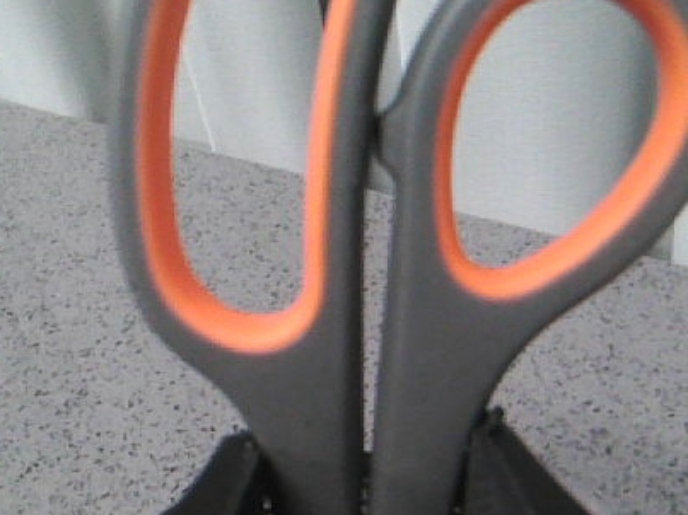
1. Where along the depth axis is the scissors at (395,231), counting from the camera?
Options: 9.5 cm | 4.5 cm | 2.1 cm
9.5 cm
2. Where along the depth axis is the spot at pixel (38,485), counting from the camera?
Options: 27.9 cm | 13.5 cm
27.9 cm
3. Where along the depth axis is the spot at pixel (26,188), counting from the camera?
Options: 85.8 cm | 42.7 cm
42.7 cm
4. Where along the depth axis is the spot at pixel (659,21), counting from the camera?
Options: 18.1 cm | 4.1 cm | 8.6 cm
8.6 cm
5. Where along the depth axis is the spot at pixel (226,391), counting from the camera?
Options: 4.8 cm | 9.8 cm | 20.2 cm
9.8 cm
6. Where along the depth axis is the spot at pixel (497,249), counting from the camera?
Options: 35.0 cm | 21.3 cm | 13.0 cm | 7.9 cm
35.0 cm
